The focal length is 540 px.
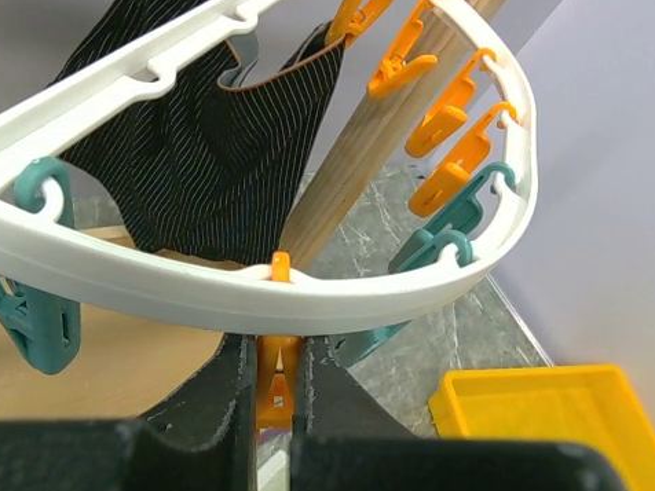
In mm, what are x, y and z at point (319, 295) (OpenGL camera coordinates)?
(-2, -11, -117)

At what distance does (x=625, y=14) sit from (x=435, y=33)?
0.59 m

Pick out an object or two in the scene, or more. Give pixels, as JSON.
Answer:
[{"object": "orange clip", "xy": [275, 389]}]

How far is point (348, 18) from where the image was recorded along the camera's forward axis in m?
0.37

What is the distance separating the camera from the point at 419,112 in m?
0.43

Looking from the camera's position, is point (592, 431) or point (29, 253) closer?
point (29, 253)

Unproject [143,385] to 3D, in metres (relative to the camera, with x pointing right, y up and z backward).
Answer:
(-0.194, -0.148, -0.556)

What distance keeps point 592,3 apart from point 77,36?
0.72 m

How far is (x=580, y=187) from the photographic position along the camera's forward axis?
86.7cm

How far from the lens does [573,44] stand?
838 millimetres

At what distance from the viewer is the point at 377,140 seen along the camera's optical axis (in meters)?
0.46

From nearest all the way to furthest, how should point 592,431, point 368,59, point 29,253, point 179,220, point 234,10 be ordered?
point 29,253 → point 234,10 → point 179,220 → point 368,59 → point 592,431

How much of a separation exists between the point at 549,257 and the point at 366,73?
44.6 cm

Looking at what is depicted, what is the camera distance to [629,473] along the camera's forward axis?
80.9 cm

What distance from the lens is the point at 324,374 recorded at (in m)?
0.10

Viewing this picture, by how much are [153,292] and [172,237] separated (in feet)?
1.46

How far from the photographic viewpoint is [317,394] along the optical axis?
0.09 m

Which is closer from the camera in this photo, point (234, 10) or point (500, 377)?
point (234, 10)
